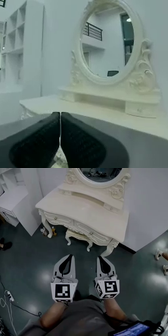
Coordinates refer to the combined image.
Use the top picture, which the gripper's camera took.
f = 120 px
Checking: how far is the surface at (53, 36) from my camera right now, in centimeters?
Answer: 119.8 centimeters.
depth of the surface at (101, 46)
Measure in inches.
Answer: 35.1 inches.
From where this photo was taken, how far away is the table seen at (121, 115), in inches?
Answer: 25.5 inches.
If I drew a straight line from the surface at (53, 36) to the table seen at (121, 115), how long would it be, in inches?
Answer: 40.5 inches.
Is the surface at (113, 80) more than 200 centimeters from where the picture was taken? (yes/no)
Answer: No.
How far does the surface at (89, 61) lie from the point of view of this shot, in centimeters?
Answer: 96.1 centimeters.
